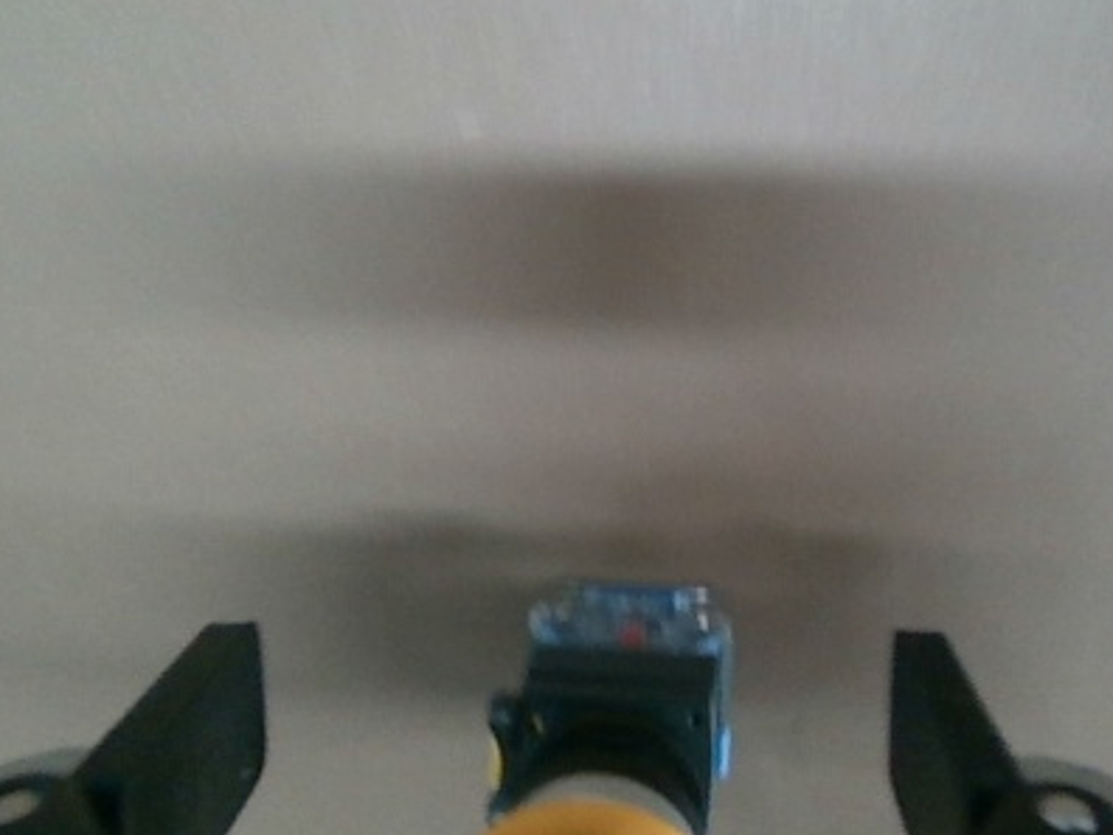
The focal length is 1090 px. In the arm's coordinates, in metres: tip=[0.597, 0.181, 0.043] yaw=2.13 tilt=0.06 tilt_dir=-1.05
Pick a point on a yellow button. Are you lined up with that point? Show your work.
Yellow button: pixel (594, 825)
Spot straight below the gripper: (615, 543)
Gap right in the image ≈ 0.004 m
Gap up in the image ≈ -0.009 m
Image right, in the arm's axes = (cos(yaw), sin(yaw)) = (cos(2.13), sin(2.13)) = (-0.531, 0.848)
Image up, in the arm's axes = (-sin(yaw), cos(yaw)) = (-0.848, -0.531)
Move = gap right * image right + gap up * image up = 0.004 * (-0.531, 0.848) + (-0.009) * (-0.848, -0.531) = (0.006, 0.008) m
New position = tip + move = (0.597, 0.181) + (0.006, 0.008) = (0.603, 0.189) m
Distance to move = sqrt(0.006^2 + 0.008^2) = 0.010 m
Lined up (within 0.02 m)? 0.010 < 0.02, so yes
